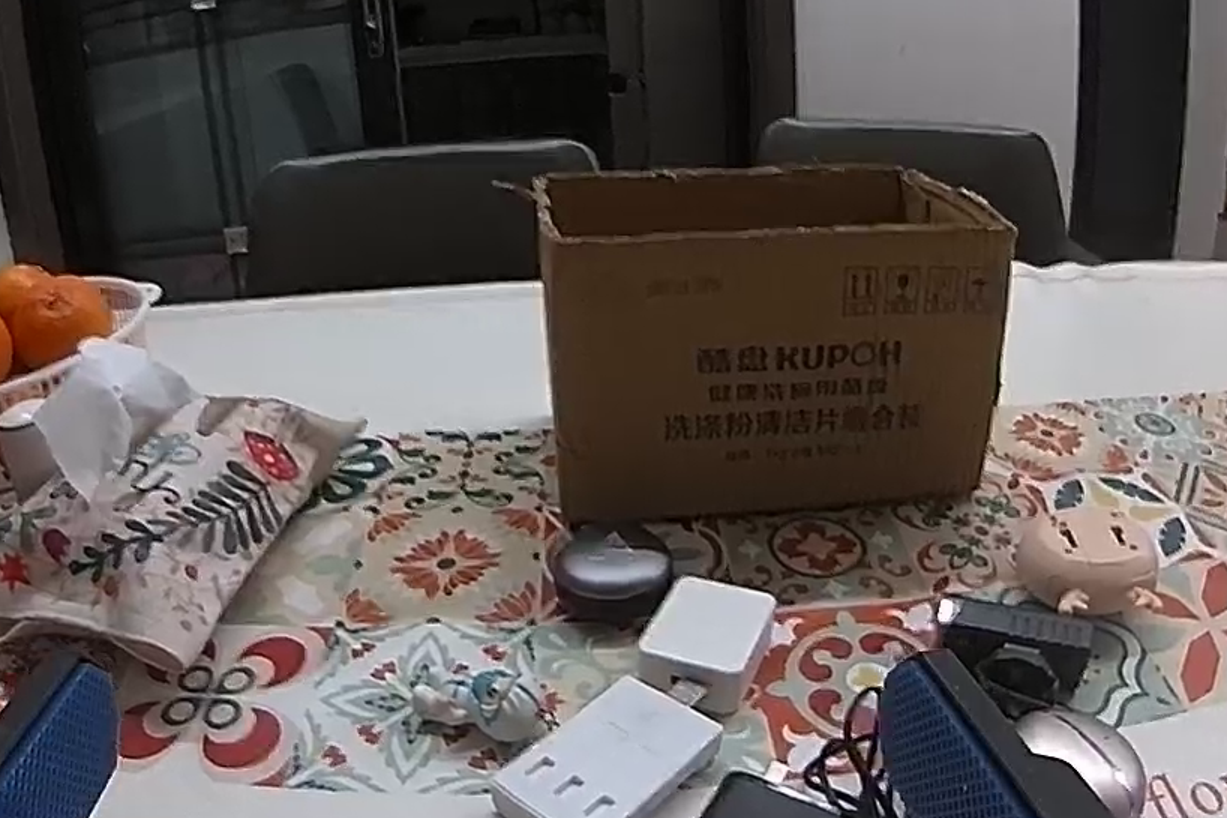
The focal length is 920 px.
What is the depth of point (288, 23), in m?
1.621
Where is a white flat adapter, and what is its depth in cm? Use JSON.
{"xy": [608, 769], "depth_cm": 29.8}
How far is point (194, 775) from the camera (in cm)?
32.6
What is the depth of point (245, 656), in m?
0.393
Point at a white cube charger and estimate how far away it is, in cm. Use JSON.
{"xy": [708, 638], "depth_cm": 34.7}
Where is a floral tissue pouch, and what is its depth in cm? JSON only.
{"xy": [150, 526], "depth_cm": 38.8}
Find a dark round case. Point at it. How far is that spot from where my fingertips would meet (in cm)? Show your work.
Where the fingertips would meet: at (496, 636), depth ≈ 13.1 cm
Dark round case: at (611, 574), depth ≈ 39.0 cm
Forward = object depth − fingertip depth = 39.0 − 13.1 = 25.9 cm
Right of the fingertips ≈ 4.9 cm
Down from the fingertips ≈ 4.2 cm
Straight-line distance = √(forward² + right² + down²) = √(25.9² + 4.9² + 4.2²) = 26.7 cm
